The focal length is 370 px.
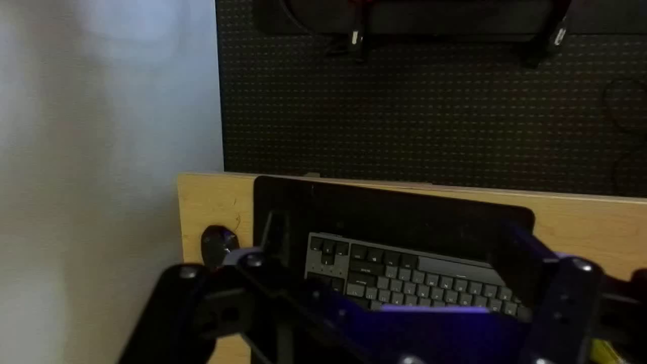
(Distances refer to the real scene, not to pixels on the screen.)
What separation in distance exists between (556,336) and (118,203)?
1.026m

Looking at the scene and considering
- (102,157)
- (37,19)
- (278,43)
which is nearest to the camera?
(37,19)

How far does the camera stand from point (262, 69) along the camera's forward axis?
133.6 centimetres

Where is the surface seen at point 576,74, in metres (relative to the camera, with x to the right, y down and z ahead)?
(0.737, -0.319, 1.087)

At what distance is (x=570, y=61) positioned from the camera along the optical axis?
108.4 centimetres

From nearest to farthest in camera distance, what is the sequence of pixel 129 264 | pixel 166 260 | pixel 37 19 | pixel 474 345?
pixel 474 345
pixel 37 19
pixel 129 264
pixel 166 260

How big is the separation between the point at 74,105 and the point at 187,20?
1.676ft

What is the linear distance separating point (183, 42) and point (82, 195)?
57.2 cm

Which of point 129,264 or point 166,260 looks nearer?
point 129,264

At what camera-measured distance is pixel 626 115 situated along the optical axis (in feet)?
3.532

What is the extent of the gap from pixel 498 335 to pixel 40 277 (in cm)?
91.5

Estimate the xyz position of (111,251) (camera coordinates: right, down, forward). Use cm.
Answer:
(-53.2, 17.0, 92.5)

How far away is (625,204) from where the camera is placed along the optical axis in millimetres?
461

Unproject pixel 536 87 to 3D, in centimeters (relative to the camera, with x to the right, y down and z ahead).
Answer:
(63.8, -29.1, 112.1)

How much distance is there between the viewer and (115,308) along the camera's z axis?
95.1 cm

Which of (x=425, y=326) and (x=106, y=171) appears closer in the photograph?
(x=425, y=326)

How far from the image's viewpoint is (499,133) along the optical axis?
1.176 m

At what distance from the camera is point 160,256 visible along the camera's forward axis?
3.657 feet

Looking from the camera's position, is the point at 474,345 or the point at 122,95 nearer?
the point at 474,345

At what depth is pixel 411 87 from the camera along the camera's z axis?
1.215 metres

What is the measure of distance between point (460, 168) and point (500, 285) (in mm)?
793

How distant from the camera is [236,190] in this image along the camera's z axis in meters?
0.590

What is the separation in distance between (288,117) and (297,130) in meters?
0.058
